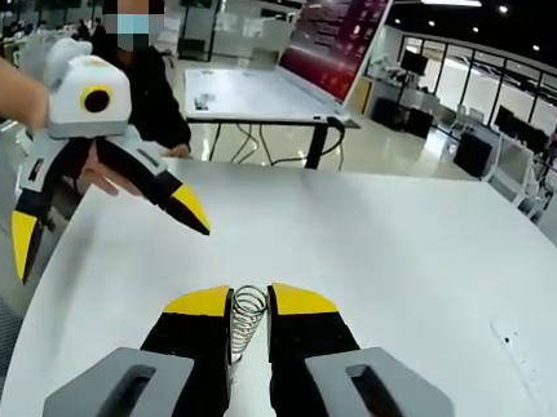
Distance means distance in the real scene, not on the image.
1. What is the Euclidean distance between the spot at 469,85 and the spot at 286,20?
about 411.3 cm
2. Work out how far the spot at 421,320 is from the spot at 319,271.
about 15.4 cm
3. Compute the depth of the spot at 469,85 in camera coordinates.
about 427.7 cm
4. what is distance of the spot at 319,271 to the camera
about 34.2 cm
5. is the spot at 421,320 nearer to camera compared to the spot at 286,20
yes
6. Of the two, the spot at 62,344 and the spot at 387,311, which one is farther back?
the spot at 387,311
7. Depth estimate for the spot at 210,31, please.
about 461.0 cm
